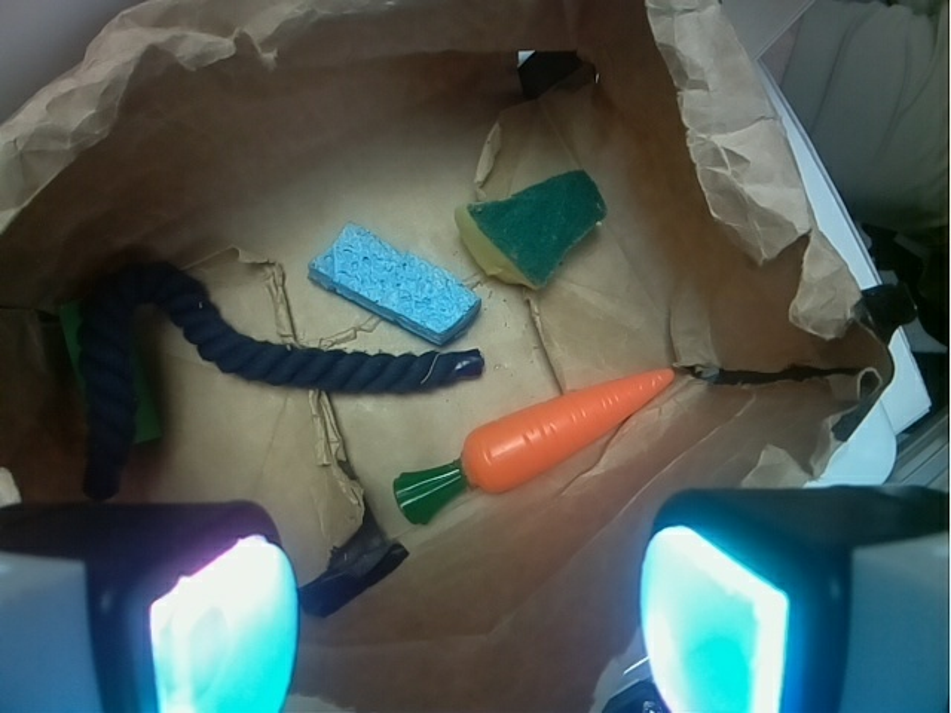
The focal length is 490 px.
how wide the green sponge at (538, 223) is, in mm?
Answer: 35 millimeters
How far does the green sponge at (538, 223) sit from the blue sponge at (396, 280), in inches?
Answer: 2.5 inches
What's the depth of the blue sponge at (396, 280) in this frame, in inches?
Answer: 8.1 inches
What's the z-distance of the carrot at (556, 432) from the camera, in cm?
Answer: 20.4 centimeters
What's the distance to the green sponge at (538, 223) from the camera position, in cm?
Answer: 19.4 centimeters
